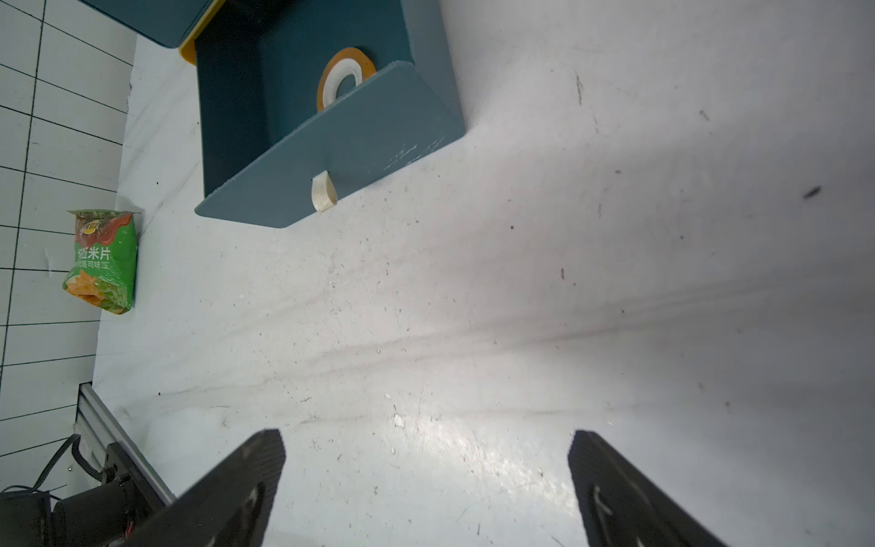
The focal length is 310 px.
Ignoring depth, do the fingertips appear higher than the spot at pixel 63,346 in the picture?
No.
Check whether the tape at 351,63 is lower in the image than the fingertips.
No.
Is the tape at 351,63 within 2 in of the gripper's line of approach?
no
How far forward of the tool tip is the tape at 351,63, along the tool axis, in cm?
Something like 19.9 cm.
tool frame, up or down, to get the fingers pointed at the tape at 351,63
Go up.
